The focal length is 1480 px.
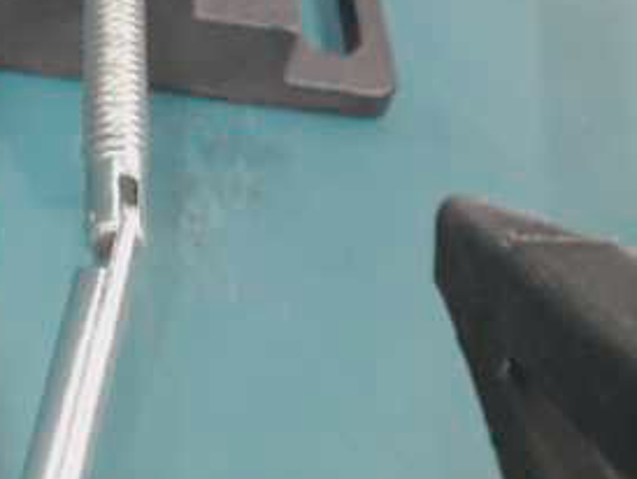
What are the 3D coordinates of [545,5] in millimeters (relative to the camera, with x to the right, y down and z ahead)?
(71, -74, 468)

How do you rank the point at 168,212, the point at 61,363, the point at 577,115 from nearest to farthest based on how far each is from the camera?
the point at 61,363, the point at 168,212, the point at 577,115

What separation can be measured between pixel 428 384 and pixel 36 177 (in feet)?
0.350

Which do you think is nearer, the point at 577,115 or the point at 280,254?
the point at 280,254

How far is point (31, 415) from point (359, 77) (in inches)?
5.42

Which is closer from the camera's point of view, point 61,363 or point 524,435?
point 524,435

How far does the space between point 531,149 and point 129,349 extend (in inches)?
5.64

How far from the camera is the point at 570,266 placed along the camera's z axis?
0.438 ft

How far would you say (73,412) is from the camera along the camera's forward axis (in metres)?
0.274

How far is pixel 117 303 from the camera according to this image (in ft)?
0.915

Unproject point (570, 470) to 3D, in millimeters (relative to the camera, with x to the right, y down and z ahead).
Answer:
(23, 21, 139)

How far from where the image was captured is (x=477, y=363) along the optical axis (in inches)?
6.12

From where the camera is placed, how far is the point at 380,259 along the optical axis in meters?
0.376

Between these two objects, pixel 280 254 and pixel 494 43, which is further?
pixel 494 43

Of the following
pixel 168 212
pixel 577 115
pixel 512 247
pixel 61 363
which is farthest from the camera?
pixel 577 115

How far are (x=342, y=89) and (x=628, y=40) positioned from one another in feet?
0.393

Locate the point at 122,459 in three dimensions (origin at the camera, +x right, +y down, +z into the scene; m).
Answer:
(-0.042, 0.047, 0.318)

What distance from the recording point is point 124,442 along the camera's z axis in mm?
320

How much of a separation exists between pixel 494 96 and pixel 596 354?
1.029 feet

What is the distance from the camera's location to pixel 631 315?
0.391ft

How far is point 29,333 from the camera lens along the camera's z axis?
0.328 meters

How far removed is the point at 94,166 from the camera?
0.290m
